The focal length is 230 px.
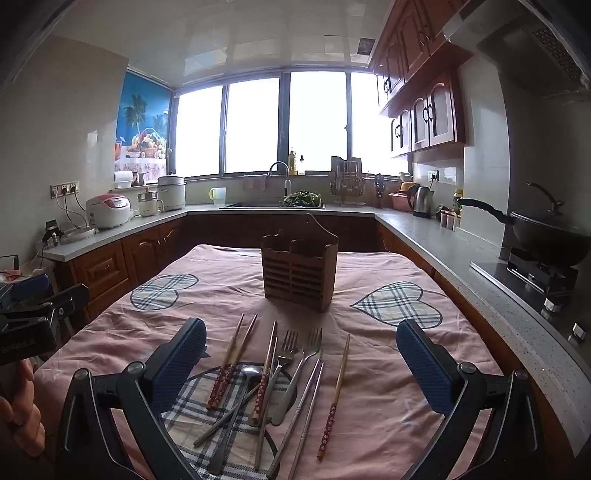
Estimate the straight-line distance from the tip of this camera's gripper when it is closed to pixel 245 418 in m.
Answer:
0.189

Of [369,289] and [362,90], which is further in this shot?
[362,90]

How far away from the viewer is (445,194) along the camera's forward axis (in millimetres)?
1357

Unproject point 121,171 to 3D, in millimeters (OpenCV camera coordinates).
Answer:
(-1597, -736, 1463)

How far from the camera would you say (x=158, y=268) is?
4.302 feet

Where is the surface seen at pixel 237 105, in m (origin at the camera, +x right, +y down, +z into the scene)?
(-0.680, -1.603, 2.017)

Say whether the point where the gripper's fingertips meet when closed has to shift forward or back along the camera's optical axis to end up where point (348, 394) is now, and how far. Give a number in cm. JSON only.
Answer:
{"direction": "forward", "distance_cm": 11.9}

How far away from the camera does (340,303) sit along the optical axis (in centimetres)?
48.0

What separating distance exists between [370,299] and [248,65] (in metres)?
2.490

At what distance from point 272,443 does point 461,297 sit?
49.7 centimetres

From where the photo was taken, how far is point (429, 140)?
105.0cm

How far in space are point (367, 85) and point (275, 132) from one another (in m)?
1.117

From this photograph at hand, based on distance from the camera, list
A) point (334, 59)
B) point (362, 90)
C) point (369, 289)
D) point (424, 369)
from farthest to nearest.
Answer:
point (362, 90) > point (334, 59) > point (369, 289) > point (424, 369)

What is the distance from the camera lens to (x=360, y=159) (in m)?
1.851

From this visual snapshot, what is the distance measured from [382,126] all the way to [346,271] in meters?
1.997

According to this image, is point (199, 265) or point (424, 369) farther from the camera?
point (199, 265)

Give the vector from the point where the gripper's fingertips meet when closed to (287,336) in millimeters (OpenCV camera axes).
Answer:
(-23, 104, 237)

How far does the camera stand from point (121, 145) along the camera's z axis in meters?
1.381

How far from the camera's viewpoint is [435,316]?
39.4 centimetres

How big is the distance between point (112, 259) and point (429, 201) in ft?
6.622

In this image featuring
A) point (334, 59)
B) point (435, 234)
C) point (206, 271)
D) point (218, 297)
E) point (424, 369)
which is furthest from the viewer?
point (334, 59)

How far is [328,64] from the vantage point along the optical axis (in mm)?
1708

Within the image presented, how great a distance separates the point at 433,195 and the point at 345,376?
5.659ft

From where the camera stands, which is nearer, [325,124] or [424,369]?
[424,369]

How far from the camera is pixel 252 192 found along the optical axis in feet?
6.728

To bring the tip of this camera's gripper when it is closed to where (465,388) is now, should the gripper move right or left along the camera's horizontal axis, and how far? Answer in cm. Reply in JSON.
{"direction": "right", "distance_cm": 5.3}

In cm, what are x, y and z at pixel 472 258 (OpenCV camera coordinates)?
(56.7, 1.6, 59.4)
